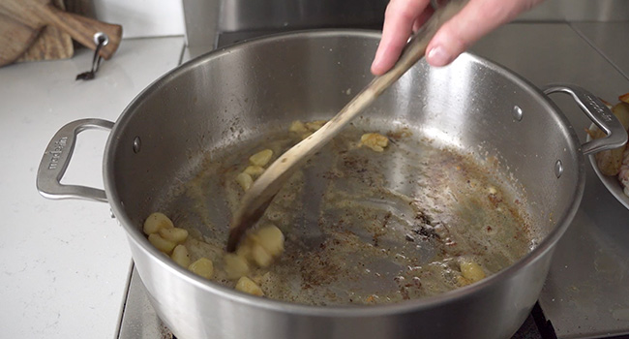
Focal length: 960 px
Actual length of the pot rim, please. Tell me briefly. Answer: It's 27.8cm long.
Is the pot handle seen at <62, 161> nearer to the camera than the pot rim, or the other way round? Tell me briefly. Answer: The closer one is the pot rim.
